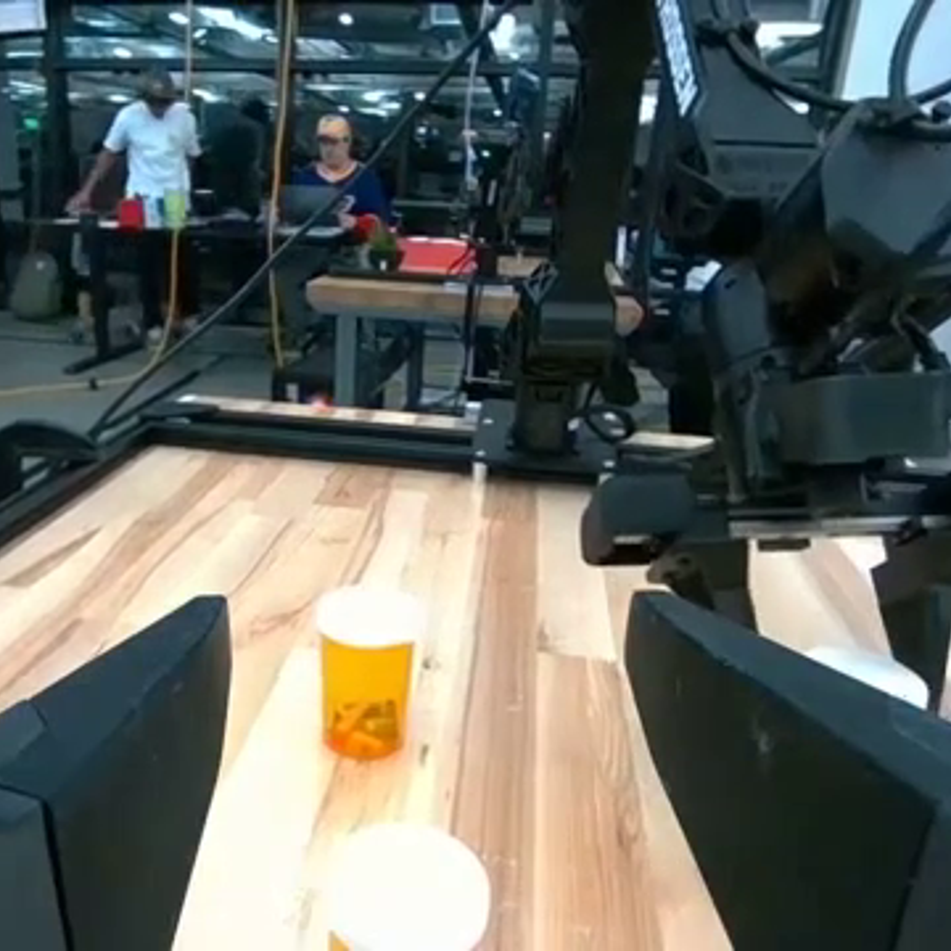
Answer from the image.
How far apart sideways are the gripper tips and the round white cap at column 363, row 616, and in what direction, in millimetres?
10mm to the left
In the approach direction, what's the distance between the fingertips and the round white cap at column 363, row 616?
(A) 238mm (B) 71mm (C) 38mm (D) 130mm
(A) 238mm
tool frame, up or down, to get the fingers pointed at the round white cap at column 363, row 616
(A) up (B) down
(B) down
